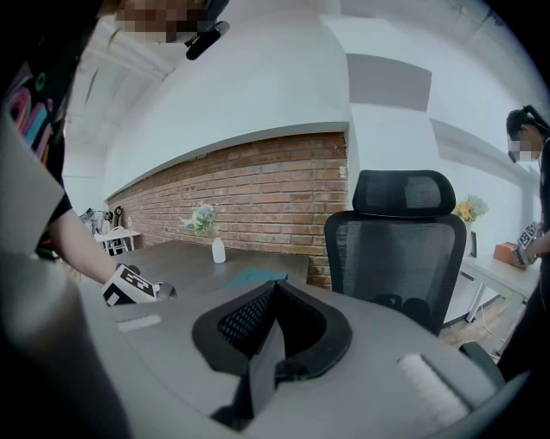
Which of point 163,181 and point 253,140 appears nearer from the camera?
point 253,140

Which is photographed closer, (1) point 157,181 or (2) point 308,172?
(2) point 308,172

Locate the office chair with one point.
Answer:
[405, 249]

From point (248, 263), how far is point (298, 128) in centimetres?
70.5

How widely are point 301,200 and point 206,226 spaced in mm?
498

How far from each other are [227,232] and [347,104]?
974mm

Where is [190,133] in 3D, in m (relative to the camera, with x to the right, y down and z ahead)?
(-0.582, -0.587, 0.699)

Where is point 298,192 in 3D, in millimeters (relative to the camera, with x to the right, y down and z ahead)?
(127, -145, 674)

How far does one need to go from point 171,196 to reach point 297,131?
117.2cm

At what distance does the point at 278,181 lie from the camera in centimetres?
70.2

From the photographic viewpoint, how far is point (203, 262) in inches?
24.53

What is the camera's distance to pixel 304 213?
678mm

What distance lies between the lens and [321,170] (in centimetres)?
62.5

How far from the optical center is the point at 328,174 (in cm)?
61.8

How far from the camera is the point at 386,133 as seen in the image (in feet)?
1.149

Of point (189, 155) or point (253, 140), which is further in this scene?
point (189, 155)

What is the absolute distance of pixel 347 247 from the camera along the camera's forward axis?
39.1 cm

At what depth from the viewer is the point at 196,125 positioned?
26.69 inches
